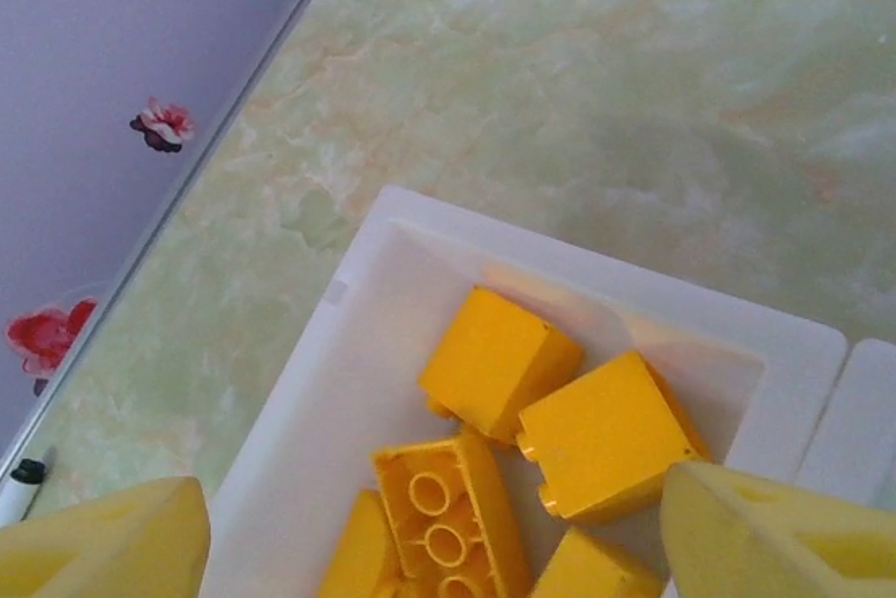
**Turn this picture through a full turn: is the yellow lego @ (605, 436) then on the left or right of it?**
right

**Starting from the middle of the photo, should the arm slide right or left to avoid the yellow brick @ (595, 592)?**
left

